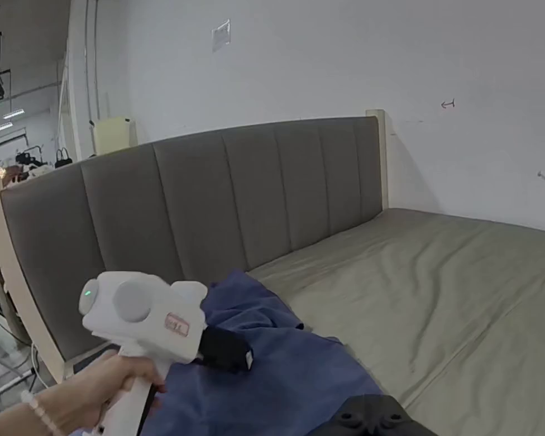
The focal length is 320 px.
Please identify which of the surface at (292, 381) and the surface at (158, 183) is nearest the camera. surface at (292, 381)
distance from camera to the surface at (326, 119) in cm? 94.5
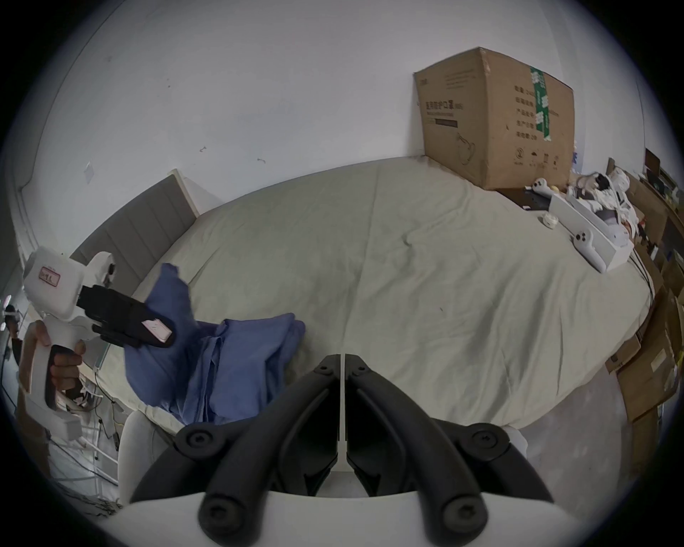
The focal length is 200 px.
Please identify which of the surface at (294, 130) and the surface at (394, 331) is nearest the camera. surface at (394, 331)
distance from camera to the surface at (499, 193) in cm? 49.8
